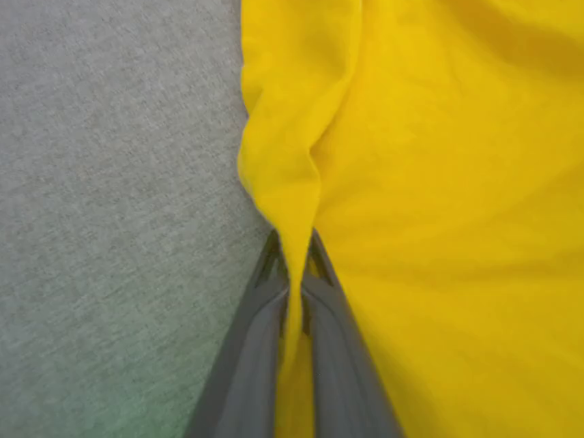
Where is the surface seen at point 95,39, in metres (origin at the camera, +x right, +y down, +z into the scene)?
(-0.070, -0.064, 0.113)

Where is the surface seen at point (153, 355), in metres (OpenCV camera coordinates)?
(-0.036, 0.035, 0.084)

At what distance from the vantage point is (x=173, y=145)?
10.2cm

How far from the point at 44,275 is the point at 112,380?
0.034 metres

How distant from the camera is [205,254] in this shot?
92mm

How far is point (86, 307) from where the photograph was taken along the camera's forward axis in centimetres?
8.6

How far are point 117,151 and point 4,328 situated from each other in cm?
5.7

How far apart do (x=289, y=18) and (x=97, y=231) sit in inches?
4.21

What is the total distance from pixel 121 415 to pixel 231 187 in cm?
6.6

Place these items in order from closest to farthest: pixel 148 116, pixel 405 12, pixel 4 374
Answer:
pixel 4 374, pixel 148 116, pixel 405 12

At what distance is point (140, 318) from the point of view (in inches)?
3.39

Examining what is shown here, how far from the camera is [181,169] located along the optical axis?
0.099m

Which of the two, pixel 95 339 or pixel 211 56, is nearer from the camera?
pixel 95 339

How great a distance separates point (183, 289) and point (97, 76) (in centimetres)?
7.9

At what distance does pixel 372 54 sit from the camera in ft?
0.446

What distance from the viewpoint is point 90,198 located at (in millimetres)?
94

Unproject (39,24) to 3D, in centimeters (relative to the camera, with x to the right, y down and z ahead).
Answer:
(-9.3, -7.2, 11.4)

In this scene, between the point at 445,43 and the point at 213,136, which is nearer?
the point at 213,136

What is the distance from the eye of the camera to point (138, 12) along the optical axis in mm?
118

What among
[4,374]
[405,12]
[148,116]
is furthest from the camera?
[405,12]

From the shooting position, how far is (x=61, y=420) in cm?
7.8

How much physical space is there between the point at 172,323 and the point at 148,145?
54mm
